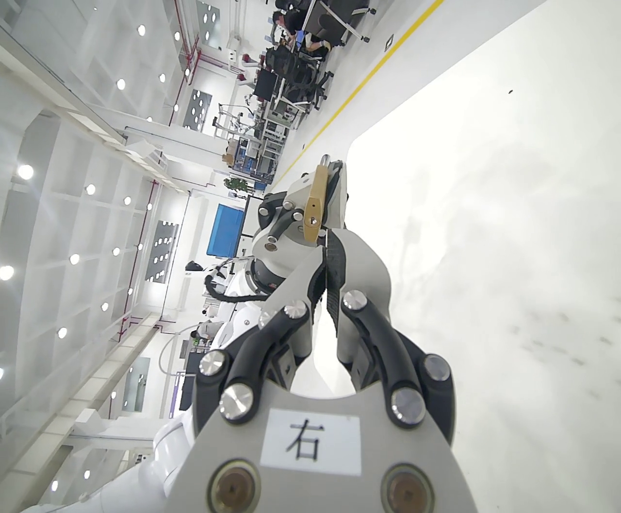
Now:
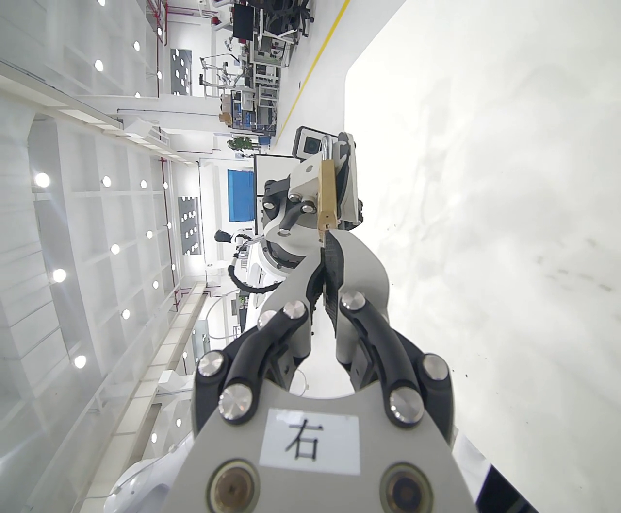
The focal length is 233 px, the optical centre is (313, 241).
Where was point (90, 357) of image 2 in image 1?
[9, 372]
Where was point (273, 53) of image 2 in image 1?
[286, 116]
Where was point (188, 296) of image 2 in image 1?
[136, 326]
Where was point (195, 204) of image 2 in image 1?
[174, 231]
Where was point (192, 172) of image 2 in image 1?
[181, 200]
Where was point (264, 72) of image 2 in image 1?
[273, 129]
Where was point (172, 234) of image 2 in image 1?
[140, 257]
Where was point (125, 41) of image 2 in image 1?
[153, 71]
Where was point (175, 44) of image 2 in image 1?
[199, 86]
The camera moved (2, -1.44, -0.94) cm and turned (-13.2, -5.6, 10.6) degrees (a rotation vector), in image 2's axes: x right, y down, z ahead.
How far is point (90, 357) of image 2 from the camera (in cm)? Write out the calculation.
Same point in image 1: (9, 372)
Lens distortion: too large to triangulate
Depth: about 327.5 cm
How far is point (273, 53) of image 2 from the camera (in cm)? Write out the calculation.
Same point in image 1: (286, 116)
Lens distortion: small
Without the rotation = (286, 116) rotated by (13.2, 5.6, -10.6) degrees = (275, 45)
Shift in y = 45 - 53 = -8 px, too small to triangulate
Depth: about 403.1 cm
